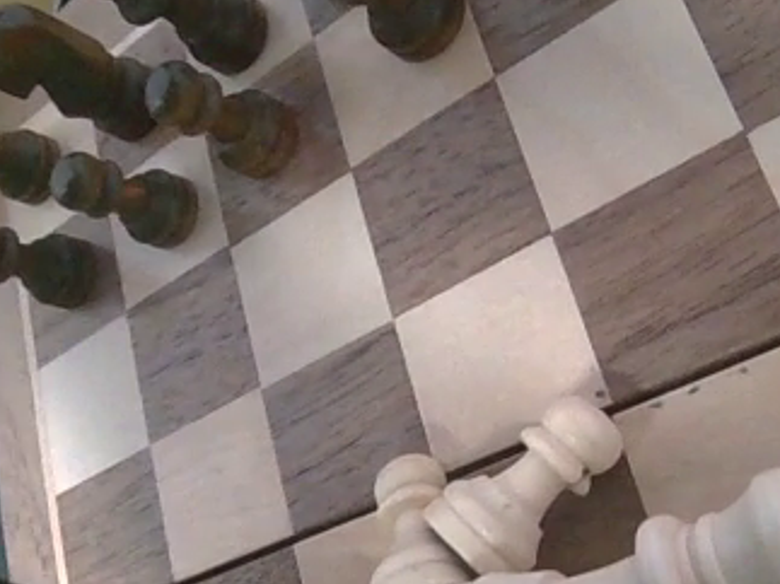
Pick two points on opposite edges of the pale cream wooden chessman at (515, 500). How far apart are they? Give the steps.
Physical size ≈ 2.8 cm
Edge pixels: (460, 556), (603, 412)
Size in pixels = √((603 - 460)² + (556 - 412)²) = 203 px
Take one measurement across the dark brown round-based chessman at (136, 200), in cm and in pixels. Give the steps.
Physical size ≈ 2.9 cm
Edge pixels: (53, 173), (197, 221)
Size in pixels = √((197 - 53)² + (221 - 173)²) = 152 px
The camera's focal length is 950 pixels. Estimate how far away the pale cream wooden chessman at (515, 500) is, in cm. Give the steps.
Distance from the camera = focal length × physical size / size in pixels = 950 × 2.8 / 203 = 13.1 cm
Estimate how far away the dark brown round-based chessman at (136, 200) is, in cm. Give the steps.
Distance from the camera = focal length × physical size / size in pixels = 950 × 2.9 / 152 = 18.1 cm
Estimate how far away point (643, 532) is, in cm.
10.2
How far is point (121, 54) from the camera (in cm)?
21.1
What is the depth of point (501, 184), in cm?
15.0
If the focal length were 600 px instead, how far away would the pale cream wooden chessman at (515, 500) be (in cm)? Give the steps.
Distance from the camera = focal length × physical size / size in pixels = 600 × 2.8 / 203 = 8.3 cm
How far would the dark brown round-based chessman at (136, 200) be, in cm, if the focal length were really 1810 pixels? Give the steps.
Distance from the camera = focal length × physical size / size in pixels = 1810 × 2.9 / 152 = 34.5 cm
